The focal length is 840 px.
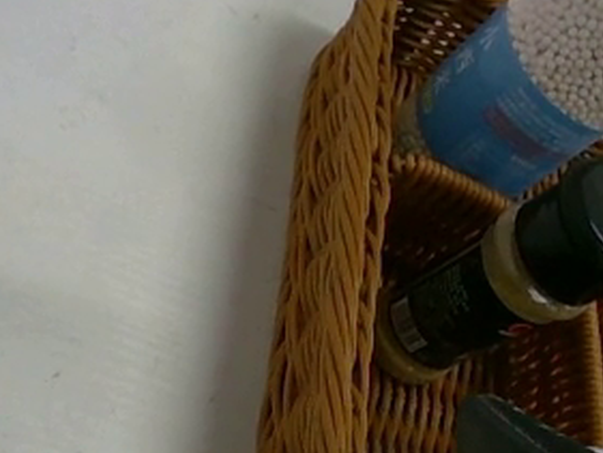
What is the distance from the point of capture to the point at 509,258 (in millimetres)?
262

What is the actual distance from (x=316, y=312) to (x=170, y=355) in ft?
0.170

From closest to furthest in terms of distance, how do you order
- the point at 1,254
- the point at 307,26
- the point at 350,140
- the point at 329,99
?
the point at 1,254, the point at 350,140, the point at 329,99, the point at 307,26

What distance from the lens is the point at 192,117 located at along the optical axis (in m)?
0.340

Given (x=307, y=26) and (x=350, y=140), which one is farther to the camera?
(x=307, y=26)

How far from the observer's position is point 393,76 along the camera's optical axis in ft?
1.301

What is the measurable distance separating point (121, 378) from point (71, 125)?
9.9cm

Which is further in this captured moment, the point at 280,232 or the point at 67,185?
the point at 280,232

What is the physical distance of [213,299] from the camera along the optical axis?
0.990ft

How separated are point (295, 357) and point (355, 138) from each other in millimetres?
76

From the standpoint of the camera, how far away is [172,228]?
30.8 cm

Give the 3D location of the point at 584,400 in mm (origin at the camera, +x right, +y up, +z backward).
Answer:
(99, -61, -295)

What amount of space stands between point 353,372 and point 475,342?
6.0 cm

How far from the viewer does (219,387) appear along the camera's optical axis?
284 mm

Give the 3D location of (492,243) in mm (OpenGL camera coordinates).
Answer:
(59, -6, -268)

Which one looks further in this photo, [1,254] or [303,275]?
[303,275]

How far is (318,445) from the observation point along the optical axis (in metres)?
0.225

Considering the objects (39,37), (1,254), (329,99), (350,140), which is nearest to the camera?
(1,254)

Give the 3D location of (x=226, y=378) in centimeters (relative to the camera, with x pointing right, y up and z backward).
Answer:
(-2.6, -5.3, -28.8)

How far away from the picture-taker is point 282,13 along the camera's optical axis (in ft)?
1.313

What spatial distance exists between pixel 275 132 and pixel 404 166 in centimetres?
7.9

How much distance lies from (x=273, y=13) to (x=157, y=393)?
20.0cm

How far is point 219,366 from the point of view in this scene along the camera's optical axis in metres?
0.289
